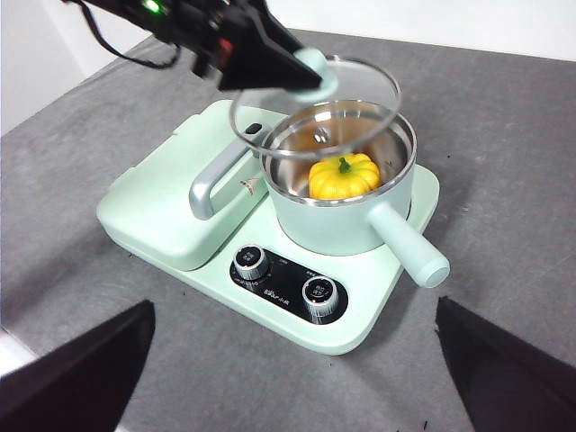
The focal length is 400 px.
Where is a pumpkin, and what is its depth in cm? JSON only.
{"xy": [344, 175], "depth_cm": 42.3}
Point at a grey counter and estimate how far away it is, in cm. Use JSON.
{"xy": [505, 135], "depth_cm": 57.2}
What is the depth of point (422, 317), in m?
0.422
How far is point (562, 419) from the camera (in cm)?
7.1
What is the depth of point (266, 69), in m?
0.342
